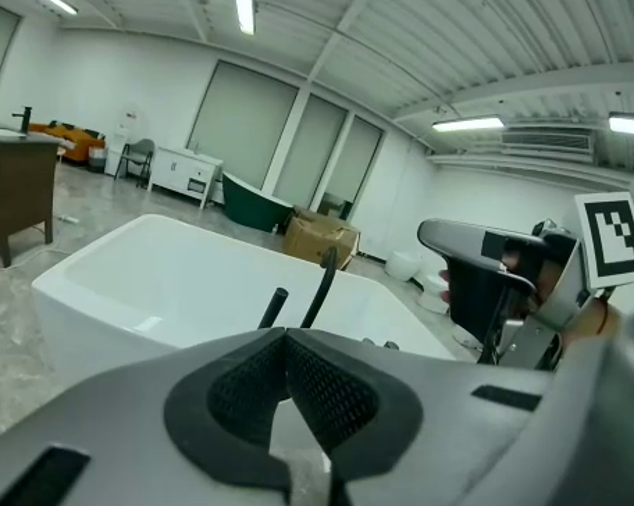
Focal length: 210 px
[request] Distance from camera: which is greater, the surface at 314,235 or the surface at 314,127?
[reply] the surface at 314,127
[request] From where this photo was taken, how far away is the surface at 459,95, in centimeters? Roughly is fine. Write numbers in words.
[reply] two hundred ten centimetres
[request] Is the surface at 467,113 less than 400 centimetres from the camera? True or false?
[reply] true
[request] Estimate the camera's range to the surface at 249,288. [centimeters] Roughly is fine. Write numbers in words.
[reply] one hundred ten centimetres
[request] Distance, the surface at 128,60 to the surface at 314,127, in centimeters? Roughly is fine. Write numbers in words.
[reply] three hundred eighty-eight centimetres
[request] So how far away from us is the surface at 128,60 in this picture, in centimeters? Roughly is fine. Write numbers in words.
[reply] one hundred ninety-one centimetres
